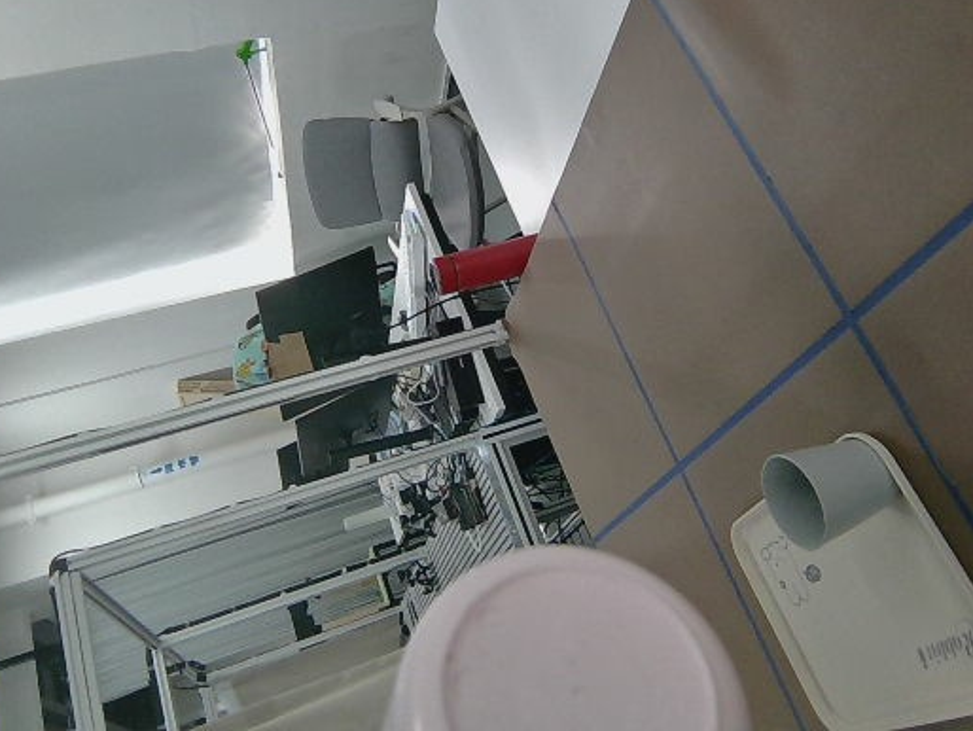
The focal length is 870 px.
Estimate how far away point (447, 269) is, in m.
1.432
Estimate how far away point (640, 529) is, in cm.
120.2
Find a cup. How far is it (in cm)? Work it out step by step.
Pixel: (824, 489)
Endpoints: (773, 513), (878, 455)
Size in the image = sqrt((878 - 773)^2 + (513 - 455)^2) = 120 px
True size ≈ 9.6 cm
Distance = focal length * true size / size in the image = 870 * 9.6 / 120 = 69.6 cm
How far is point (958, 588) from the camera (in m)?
0.663
